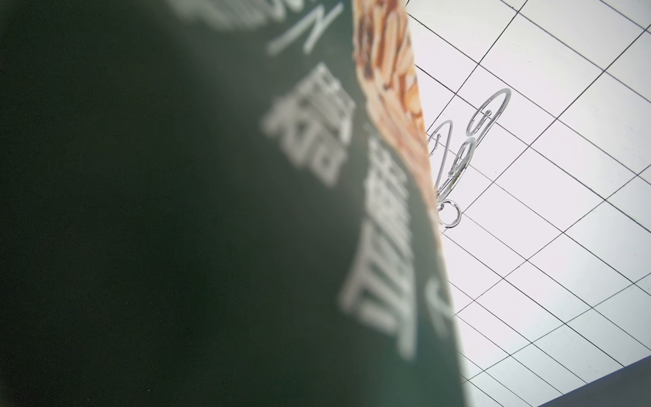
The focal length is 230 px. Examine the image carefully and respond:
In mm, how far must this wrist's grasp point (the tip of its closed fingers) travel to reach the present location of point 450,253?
615

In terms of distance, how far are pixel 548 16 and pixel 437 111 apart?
211mm

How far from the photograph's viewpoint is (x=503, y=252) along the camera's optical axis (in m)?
0.562

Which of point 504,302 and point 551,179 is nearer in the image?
point 551,179

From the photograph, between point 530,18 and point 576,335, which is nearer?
point 530,18

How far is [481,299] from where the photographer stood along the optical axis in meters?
0.624

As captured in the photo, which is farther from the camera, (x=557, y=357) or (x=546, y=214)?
(x=557, y=357)

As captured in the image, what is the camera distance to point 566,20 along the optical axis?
39.7cm

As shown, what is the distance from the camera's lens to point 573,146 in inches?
17.95

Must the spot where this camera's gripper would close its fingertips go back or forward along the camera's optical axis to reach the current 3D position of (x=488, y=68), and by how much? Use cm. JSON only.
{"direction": "forward", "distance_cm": 34.8}

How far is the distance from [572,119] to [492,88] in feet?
0.523

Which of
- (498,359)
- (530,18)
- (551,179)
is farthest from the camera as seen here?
(498,359)

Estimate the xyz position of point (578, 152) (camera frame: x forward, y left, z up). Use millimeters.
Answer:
(458, -527, 97)

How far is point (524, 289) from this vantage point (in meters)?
0.583

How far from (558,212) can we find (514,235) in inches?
3.60

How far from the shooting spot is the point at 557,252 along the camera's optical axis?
53.1 centimetres

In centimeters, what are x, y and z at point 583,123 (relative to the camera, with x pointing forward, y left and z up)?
(44.0, -51.6, 14.5)

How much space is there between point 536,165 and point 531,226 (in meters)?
0.135

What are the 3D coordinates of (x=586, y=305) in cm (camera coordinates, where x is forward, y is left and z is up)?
(56.0, -66.4, -23.3)

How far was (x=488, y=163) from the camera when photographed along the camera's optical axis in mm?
501

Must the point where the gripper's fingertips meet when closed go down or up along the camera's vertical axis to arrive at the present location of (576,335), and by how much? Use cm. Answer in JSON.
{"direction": "down", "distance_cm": 27.0}

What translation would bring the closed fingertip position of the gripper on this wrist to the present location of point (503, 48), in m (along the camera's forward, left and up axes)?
(0.332, -0.351, 0.323)

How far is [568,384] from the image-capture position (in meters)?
0.659

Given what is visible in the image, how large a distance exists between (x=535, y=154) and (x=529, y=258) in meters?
0.242

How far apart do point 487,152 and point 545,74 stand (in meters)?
0.151

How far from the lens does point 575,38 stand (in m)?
0.402

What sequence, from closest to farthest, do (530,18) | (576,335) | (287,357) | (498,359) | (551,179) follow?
(287,357) < (530,18) < (551,179) < (576,335) < (498,359)
